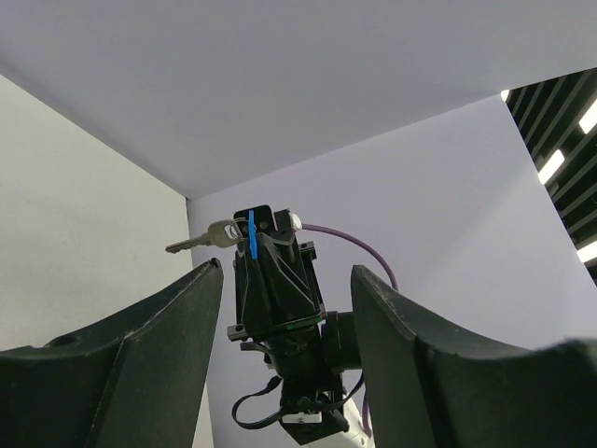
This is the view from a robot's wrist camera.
The forward distance from the fingertips along the tool axis to the tag near [253, 234] is 6 centimeters.
Measured sideways from the fingers, the position of the tag near [253, 234] is 2 centimeters to the left.
